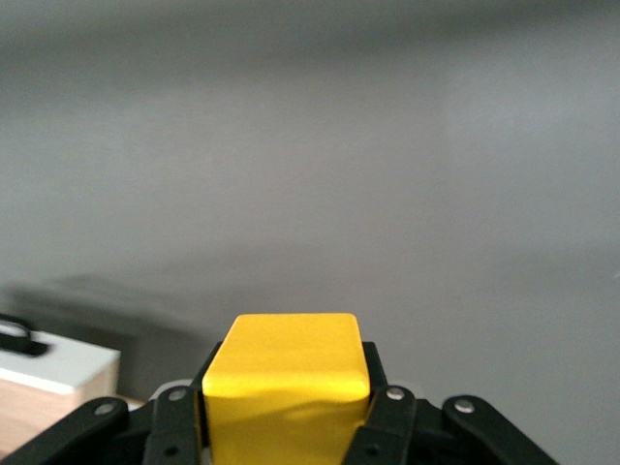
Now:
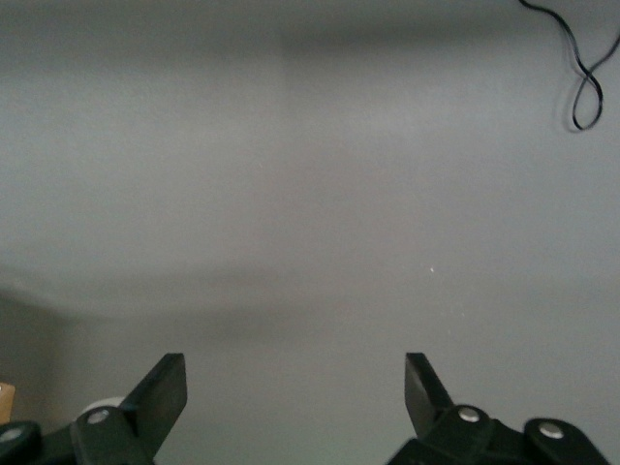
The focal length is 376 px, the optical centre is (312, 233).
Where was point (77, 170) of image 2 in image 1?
[213, 185]
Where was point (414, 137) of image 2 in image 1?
[602, 123]
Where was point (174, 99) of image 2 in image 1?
[319, 100]
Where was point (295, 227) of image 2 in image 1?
[456, 234]
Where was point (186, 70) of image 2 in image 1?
[332, 66]
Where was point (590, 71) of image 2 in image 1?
out of view
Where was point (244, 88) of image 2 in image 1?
[399, 82]
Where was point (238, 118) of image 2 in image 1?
[392, 117]
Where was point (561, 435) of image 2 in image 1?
on the gripper
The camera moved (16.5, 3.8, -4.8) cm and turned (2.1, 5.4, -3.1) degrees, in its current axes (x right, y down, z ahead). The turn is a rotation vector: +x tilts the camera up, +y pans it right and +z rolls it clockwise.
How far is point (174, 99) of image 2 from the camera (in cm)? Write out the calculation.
Same point in image 1: (319, 100)
Lens distortion: small
Corrected for the turn = (319, 100) rotated by (-2.1, -5.4, 3.1) degrees = (290, 115)
Shift in x = 290 - 174 = 116 px
Pixels from centre = 290 - 312 = -22 px
Depth = (focal length * move right - pixels from centre * move ahead) / shift = (376 * 16.5 - (-22) * (-4.8)) / 116 = (6204 - 105.6) / 116 = 6098.4 / 116 = 52.6 cm
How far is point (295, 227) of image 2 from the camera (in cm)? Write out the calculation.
Same point in image 1: (456, 234)
Lens distortion: small
Corrected for the turn = (456, 234) rotated by (-2.1, -5.4, 3.1) degrees = (416, 254)
Shift in x = 416 - 295 = 121 px
Pixels from centre = 416 - 312 = 104 px
Depth = (focal length * move right - pixels from centre * move ahead) / shift = (376 * 16.5 - 104 * (-4.8)) / 121 = (6204 - (-499.2)) / 121 = 6703.2 / 121 = 55.4 cm
